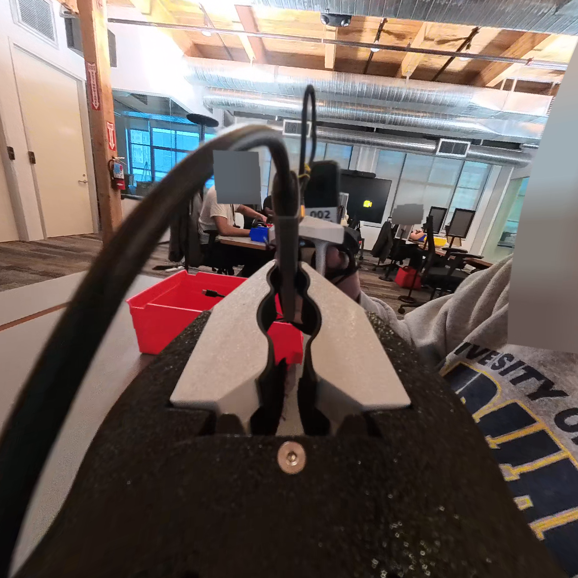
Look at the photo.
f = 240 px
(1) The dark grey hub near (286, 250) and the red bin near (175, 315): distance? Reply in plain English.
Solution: From the dark grey hub near (286, 250) to the red bin near (175, 315) it is 33.4 cm.
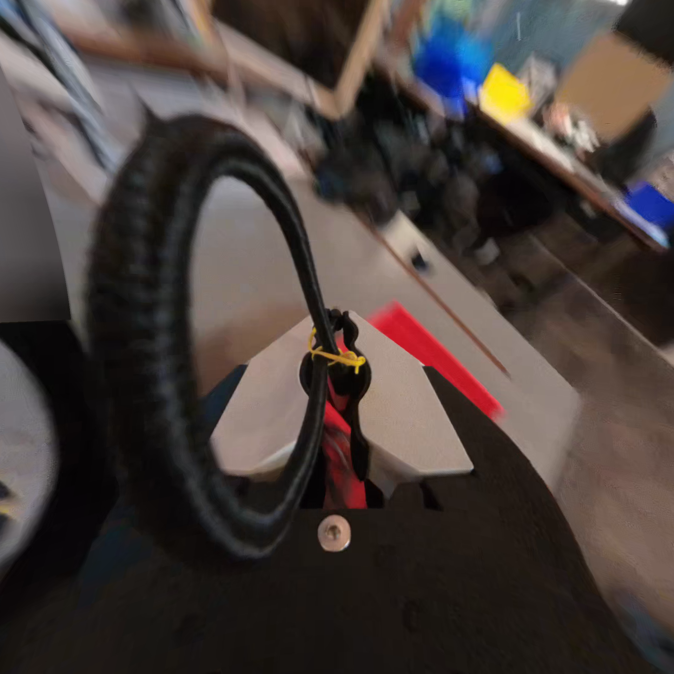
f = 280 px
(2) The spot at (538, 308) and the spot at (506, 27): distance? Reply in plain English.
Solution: From the spot at (538, 308) to the spot at (506, 27) it is 280.8 cm.
